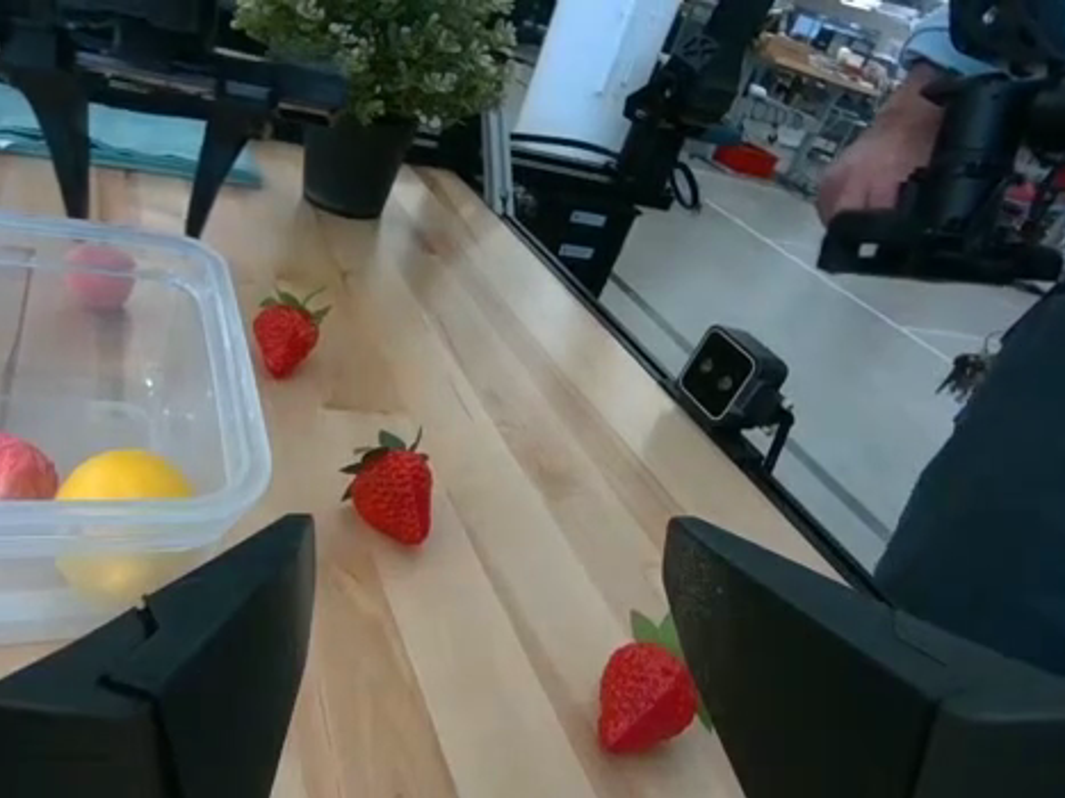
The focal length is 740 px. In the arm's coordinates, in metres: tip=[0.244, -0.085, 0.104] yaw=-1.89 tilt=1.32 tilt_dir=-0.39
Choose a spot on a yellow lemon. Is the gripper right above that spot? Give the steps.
Yellow lemon: pixel (124, 477)
Where the gripper would land: below the picture
Error right in the picture ≈ -0.081 m
Error up in the picture ≈ 0.095 m
Picture right, in the arm's axes = (cos(yaw), sin(yaw)) = (cos(-1.89), sin(-1.89)) = (-0.314, -0.949)
Picture up, in the arm's axes = (-sin(yaw), cos(yaw)) = (0.949, -0.314)
Move = error right × picture right + error up × picture up = -0.081 × (-0.314, -0.949) + 0.095 × (0.949, -0.314) = (0.116, 0.047) m
New position = tip + move = (0.244, -0.085) + (0.116, 0.047) = (0.360, -0.038) m
Length of the move = √(0.116² + 0.047²) = 0.125 m
Lined up (within 0.02 m)? 0.125 ≥ 0.02, so no
